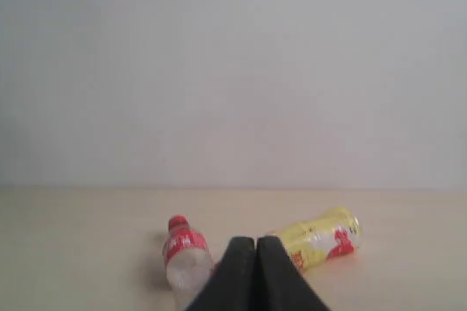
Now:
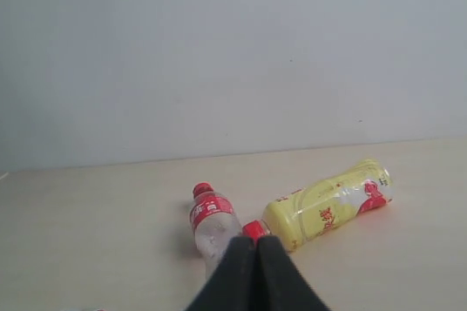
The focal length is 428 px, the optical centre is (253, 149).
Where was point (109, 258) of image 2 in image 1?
[77, 285]
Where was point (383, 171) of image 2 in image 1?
[354, 219]
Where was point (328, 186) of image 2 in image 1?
[301, 230]
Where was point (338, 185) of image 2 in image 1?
[310, 229]
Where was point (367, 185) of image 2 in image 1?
[337, 232]
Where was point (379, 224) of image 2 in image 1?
[346, 270]
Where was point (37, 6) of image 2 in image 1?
[32, 29]
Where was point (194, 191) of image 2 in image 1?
[169, 222]
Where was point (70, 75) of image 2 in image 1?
[56, 97]
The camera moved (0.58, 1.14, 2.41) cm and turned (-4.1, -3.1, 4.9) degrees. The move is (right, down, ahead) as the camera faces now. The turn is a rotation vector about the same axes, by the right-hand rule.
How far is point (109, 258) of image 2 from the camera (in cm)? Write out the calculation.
Same point in image 1: (77, 285)
Lens distortion: small
Corrected for the turn = (77, 285) rotated by (4.1, 3.1, -4.9) degrees = (117, 263)
Parallax in x = 117 - 109 = 8 px, too small to triangulate
Depth by eye ≈ 62.4 cm
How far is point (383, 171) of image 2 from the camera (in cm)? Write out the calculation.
Same point in image 1: (354, 219)
Lens distortion: small
Corrected for the turn = (354, 219) rotated by (4.1, 3.1, -4.9) degrees = (382, 179)
Parallax in y = 179 - 171 = 8 px, too small to triangulate
Depth by eye ≈ 54.8 cm
